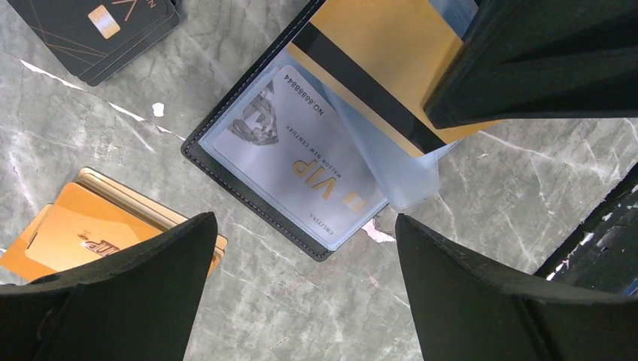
* **L/R offset from the jaws to the black VIP card seen at (83, 28):** Left 9.5 cm.
* **the black VIP card seen at (83, 28) approach depth from the gripper tips:** 5.6 cm.
